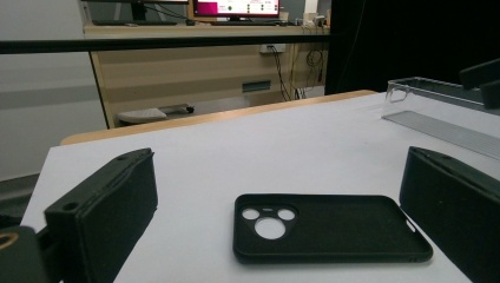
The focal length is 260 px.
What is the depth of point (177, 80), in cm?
146.5
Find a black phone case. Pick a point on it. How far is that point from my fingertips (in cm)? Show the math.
Where the fingertips would meet: pixel (272, 158), depth ~ 11.4 cm
Black phone case: pixel (344, 228), depth ~ 24.2 cm
Ahead = object depth - fingertip depth = 24.2 - 11.4 = 12.8 cm
Right of the fingertips ~ 8.0 cm
Down from the fingertips ~ 7.5 cm
Distance = sqrt(ahead**2 + right**2 + down**2) = sqrt(12.8**2 + 8.0**2 + 7.5**2) = 16.9 cm
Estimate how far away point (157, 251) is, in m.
0.215
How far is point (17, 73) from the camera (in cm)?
110.2
